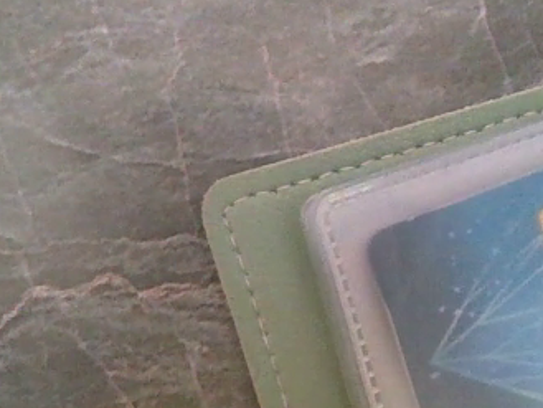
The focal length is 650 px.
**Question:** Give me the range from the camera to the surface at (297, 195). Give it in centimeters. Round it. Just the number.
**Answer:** 9

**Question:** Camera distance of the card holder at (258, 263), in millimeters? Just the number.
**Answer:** 85

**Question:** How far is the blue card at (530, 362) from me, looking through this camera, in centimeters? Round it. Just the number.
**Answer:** 8

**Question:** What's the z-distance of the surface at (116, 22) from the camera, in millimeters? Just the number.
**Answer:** 87

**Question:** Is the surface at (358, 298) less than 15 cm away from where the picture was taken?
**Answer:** Yes.

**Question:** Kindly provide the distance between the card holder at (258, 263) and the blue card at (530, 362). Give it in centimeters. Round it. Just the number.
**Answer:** 4

